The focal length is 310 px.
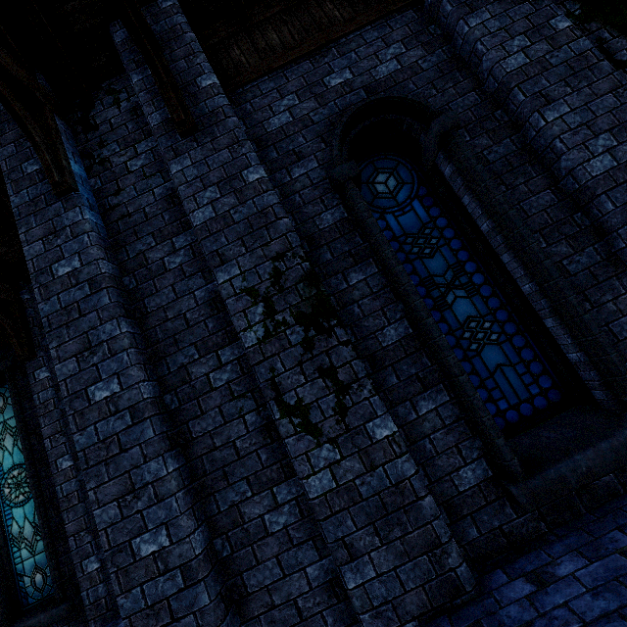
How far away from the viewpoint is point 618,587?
2057mm

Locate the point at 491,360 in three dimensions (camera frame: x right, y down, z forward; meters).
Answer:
(2.02, 0.53, 3.55)

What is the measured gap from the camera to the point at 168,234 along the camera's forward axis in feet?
12.4

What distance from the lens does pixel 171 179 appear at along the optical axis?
3947 millimetres

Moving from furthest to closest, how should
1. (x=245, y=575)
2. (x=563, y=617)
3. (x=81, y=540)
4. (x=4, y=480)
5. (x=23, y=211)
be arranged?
1. (x=4, y=480)
2. (x=81, y=540)
3. (x=23, y=211)
4. (x=245, y=575)
5. (x=563, y=617)

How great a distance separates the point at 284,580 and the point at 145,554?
1282mm

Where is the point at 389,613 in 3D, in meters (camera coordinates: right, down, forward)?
(0.62, 2.43, 2.54)

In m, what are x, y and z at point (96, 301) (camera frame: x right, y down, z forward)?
(-2.34, -0.13, 3.38)

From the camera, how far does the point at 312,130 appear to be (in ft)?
12.8

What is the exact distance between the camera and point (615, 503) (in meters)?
2.74

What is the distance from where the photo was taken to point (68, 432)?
6484 millimetres

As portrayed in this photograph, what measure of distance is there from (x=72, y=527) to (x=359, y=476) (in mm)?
6553

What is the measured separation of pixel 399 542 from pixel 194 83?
537cm

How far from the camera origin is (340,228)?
141 inches

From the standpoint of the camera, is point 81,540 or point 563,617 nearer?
point 563,617

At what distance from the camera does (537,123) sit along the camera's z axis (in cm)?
336

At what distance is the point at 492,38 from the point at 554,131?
1.35 m

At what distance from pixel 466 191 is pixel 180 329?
11.6 feet

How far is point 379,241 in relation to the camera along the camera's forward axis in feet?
10.6

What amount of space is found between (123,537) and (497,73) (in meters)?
6.11

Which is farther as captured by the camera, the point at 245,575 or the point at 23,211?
the point at 23,211

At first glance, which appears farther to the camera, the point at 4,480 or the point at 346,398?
the point at 4,480

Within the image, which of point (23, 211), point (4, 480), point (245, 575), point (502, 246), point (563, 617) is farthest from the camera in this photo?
point (4, 480)
